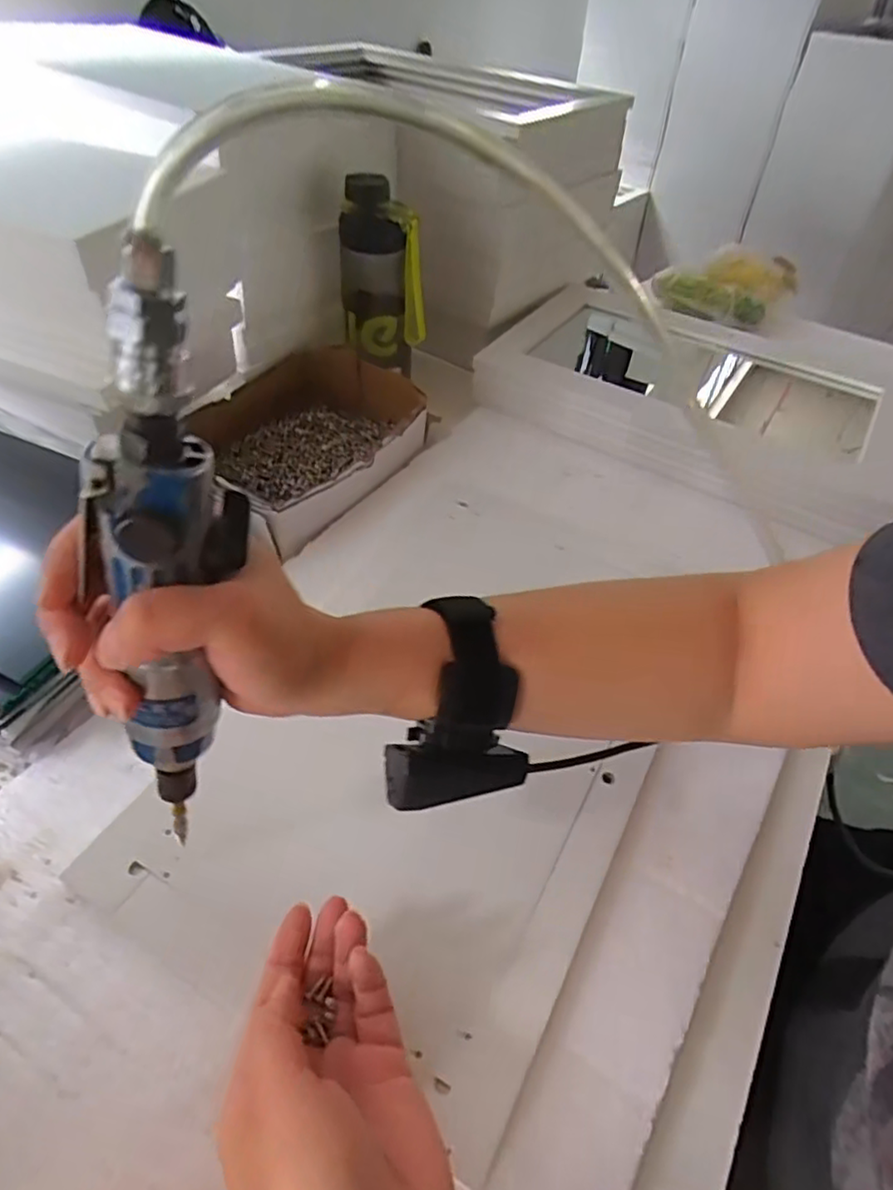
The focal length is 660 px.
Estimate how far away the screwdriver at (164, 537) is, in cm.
24.3
